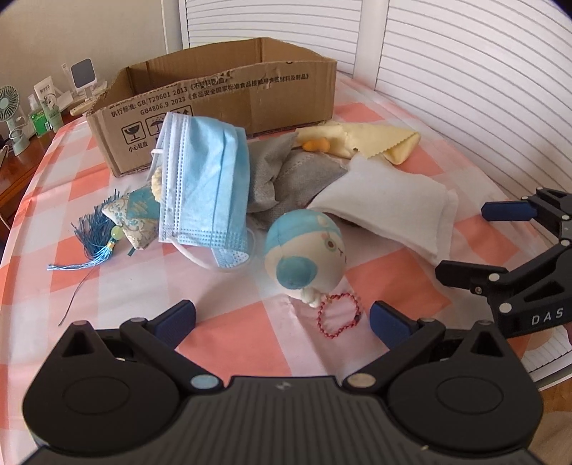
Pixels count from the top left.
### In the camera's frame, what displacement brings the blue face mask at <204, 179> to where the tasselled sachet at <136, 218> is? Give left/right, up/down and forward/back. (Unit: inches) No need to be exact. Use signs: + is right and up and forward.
(-2, -1, 0)

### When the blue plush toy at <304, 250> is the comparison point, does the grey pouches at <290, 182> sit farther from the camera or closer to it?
farther

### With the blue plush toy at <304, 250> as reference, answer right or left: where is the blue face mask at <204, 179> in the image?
left

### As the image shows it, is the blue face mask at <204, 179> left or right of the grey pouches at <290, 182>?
left

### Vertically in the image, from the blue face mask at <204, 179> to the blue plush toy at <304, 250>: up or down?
down

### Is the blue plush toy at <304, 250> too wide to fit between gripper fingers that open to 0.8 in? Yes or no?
yes

